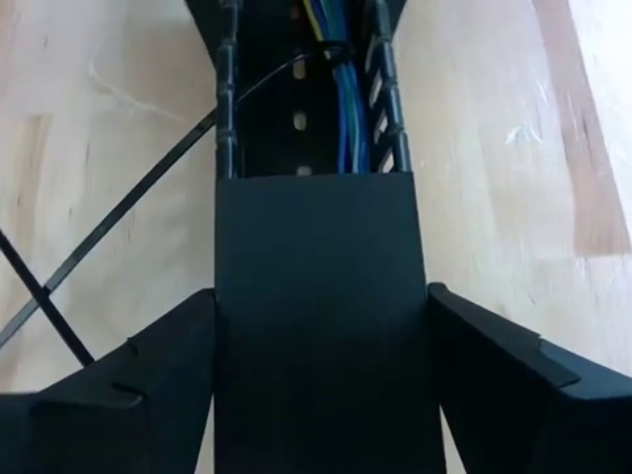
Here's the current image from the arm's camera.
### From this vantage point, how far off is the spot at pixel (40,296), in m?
0.134

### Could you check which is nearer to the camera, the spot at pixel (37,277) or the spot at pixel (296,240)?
spot at pixel (296,240)

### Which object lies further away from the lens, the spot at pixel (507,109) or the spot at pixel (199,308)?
spot at pixel (507,109)

